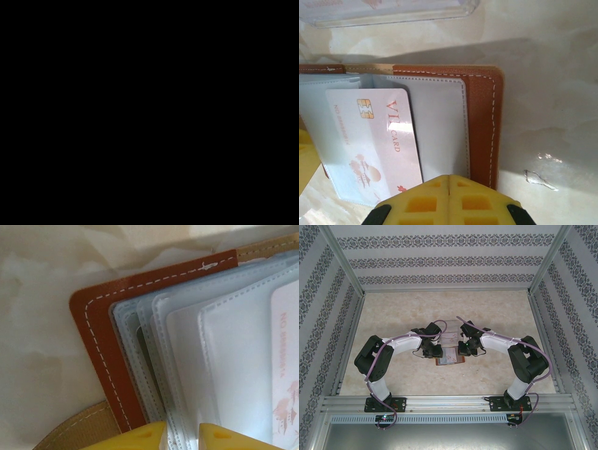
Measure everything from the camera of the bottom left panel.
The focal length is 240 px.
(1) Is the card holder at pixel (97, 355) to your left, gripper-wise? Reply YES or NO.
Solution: YES
